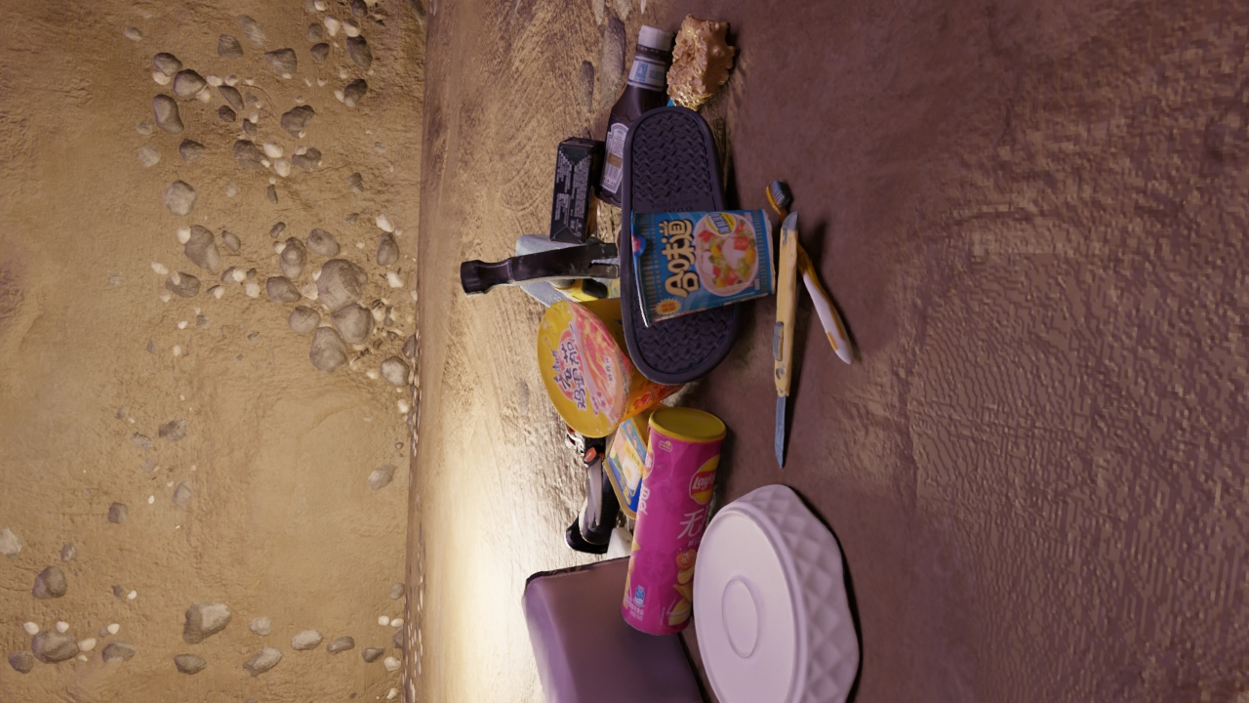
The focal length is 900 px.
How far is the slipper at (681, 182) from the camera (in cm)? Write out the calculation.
Opposite edges: (651, 110), (691, 382)
Actual span across the line of sight ≈ 25.8 cm
Apparent span = √((691 - 651)² + (382 - 110)²) = 275 px
Distance = focal length · actual span / apparent span = 900 · 25.8 / 275 = 84.4 cm
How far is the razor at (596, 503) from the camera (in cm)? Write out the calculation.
Opposite edges: (593, 438), (592, 554)
Actual span across the line of sight ≈ 13.8 cm
Apparent span = √((593 - 592)² + (554 - 438)²) = 116 px
Distance = focal length · actual span / apparent span = 900 · 13.8 / 116 = 107.1 cm
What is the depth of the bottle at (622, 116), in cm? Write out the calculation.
Opposite edges: (666, 31), (604, 202)
Actual span across the line of sight ≈ 20.2 cm
Apparent span = √((666 - 604)² + (202 - 31)²) = 182 px
Distance = focal length · actual span / apparent span = 900 · 20.2 / 182 = 99.9 cm
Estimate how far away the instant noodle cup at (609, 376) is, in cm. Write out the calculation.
Opposite edges: (550, 306), (632, 416)
Actual span across the line of sight ≈ 13.8 cm
Apparent span = √((632 - 550)² + (416 - 306)²) = 137 px
Distance = focal length · actual span / apparent span = 900 · 13.8 / 137 = 90.7 cm
